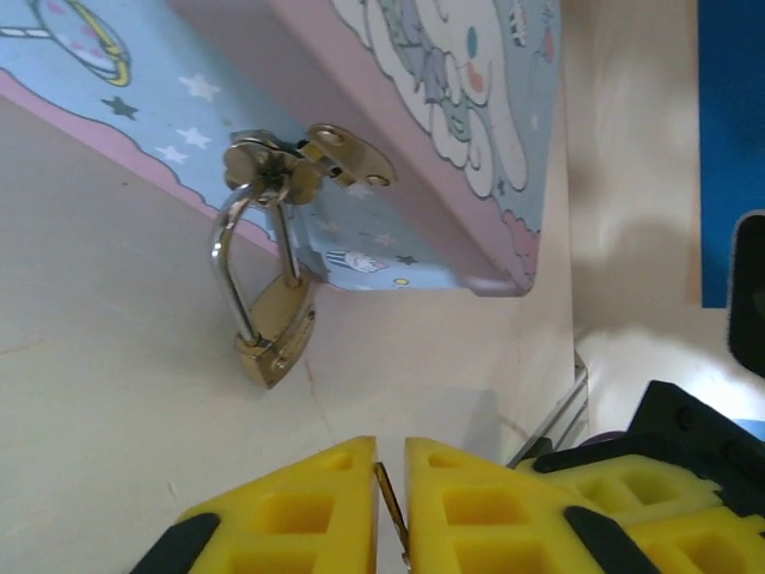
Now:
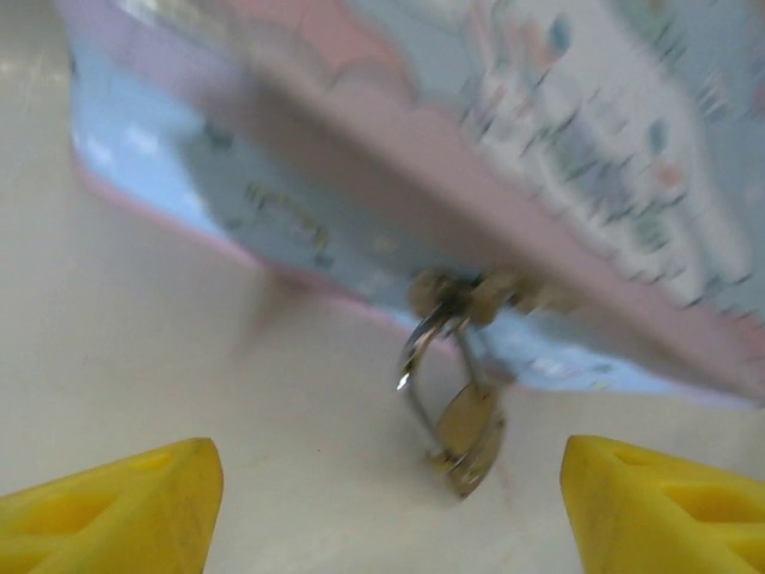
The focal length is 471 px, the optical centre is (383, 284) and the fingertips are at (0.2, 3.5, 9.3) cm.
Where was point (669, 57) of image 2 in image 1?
out of view
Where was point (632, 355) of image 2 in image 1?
[434, 244]
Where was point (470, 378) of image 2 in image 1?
[285, 265]
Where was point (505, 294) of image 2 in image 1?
[326, 165]
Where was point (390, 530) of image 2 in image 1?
[195, 417]
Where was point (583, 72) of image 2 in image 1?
out of view
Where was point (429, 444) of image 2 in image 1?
[240, 327]
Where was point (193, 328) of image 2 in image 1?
out of view
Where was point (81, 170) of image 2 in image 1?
out of view
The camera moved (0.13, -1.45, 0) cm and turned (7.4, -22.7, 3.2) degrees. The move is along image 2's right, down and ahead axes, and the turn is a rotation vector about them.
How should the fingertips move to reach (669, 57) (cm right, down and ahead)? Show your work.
In image 1: out of view, so can't triangulate
Depth ≈ 11.4 cm
Right of the camera = (x - centre x) × depth / focal length = (669 - 383) × 11.4 / 471 = 6.9 cm
Down from the camera = (y - centre y) × depth / focal length = (57 - 284) × 11.4 / 471 = -5.5 cm
From the fingertips = (right, down, depth) - fingertips = (6.9, -5.5, 11.4) - (0.2, 3.5, 9.3) = (6.7, -9.0, 2.1) cm
Between the fingers? no
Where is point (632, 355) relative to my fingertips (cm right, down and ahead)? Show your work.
In image 1: (434, 244)
Lens distortion: small
With the camera's turn undone = (434, 244) rotated by (-7.4, 22.7, -3.2) degrees = (641, 296)
Shift in y = 296 - 355 = -59 px
Pixels from centre = 296 - 284 = 12 px
Depth = (focal length × move down - pixels from centre × move ahead) / shift = (471 × (-1.45) - 12 × 0) / (-59) = (-682.95 - 0) / (-59) = -682.95 / (-59) = 11.6 cm
Right of the camera = (x - centre x) × depth / focal length = (632 - 383) × 11.6 / 471 = 6.1 cm
Down from the camera = (y - centre y) × depth / focal length = (355 - 284) × 11.6 / 471 = 1.7 cm
From the fingertips = (right, down, depth) - fingertips = (6.1, 1.7, 11.6) - (0.2, 3.5, 9.3) = (5.9, -1.8, 2.3) cm
Between the fingers? no
